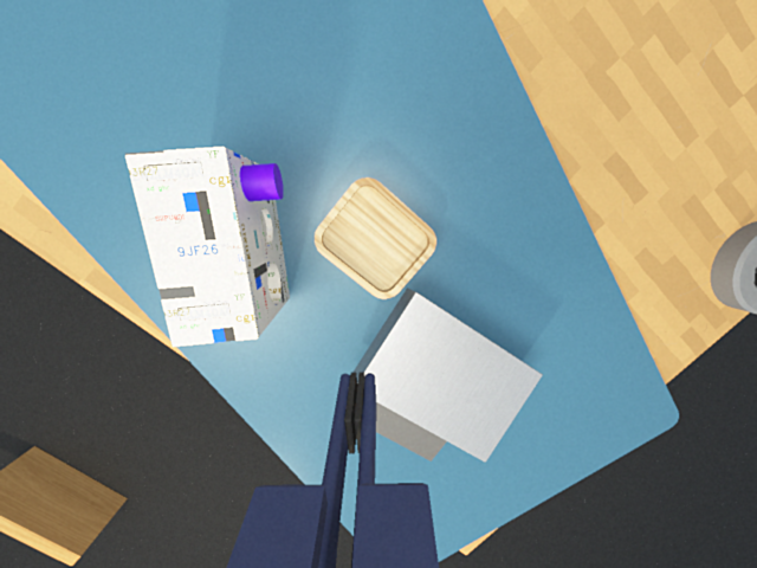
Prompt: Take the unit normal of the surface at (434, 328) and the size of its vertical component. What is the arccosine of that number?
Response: Around 8°.

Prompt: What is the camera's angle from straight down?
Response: Around 14°.

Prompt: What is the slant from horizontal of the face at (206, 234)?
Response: Around 0°.

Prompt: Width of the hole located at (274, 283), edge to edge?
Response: Around 3.4 centimetres.

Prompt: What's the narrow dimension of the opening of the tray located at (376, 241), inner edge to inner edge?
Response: Around 6.4 centimetres.

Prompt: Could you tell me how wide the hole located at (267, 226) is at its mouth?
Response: Around 2.8 centimetres.

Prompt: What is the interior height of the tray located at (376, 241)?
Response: Around 1.0 centimetres.

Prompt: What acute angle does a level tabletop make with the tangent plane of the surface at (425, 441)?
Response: Around 0°.

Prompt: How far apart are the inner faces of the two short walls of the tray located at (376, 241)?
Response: Around 7.7 centimetres.

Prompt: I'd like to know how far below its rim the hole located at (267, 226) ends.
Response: Around 0.5 centimetres.

